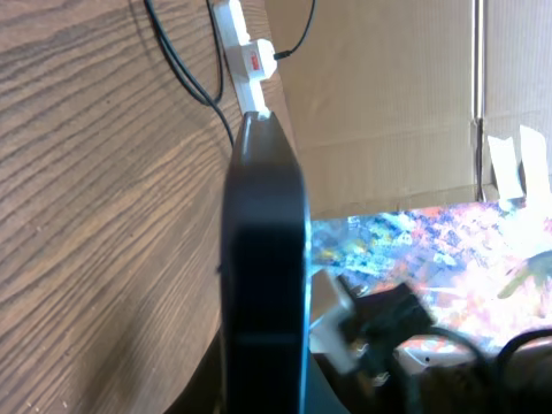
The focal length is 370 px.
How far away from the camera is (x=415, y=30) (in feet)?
2.648

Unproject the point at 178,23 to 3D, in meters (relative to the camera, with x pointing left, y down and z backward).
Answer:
(0.098, -0.185, -0.373)

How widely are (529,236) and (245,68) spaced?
92.3cm

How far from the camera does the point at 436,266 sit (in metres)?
1.089

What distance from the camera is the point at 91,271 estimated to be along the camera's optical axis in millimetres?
213

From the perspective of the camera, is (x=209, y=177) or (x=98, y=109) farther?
(x=209, y=177)

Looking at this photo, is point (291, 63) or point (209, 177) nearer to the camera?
point (209, 177)

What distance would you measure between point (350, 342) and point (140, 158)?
19.7 cm

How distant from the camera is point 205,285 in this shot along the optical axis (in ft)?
1.168

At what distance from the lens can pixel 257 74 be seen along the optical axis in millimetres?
495

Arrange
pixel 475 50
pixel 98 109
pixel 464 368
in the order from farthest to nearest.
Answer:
pixel 475 50 > pixel 98 109 > pixel 464 368

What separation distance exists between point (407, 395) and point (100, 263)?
188 mm

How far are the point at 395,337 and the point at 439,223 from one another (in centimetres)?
93.6

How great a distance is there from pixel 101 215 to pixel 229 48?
339mm

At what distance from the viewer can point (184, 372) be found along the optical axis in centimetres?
29.8

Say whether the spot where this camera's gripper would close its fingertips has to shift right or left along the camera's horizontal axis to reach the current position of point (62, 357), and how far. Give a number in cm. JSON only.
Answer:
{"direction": "left", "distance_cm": 10.5}

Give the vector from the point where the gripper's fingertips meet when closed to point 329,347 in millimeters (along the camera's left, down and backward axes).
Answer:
(-29, 33, -83)

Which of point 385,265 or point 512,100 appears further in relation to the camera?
point 385,265

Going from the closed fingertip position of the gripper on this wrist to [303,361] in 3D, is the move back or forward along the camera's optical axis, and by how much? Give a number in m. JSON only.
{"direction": "back", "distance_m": 0.036}

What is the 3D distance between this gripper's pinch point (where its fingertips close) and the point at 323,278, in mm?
118

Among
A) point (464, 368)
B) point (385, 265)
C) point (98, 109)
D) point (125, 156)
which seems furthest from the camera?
point (385, 265)

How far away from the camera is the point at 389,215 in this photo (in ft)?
3.393

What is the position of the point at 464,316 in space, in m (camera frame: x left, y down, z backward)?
(-0.575, 0.336, -1.154)

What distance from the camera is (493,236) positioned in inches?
40.37

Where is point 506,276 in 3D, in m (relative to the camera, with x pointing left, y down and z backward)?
(-0.655, 0.198, -1.075)

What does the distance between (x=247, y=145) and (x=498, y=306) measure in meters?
1.280

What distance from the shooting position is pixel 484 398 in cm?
19.7
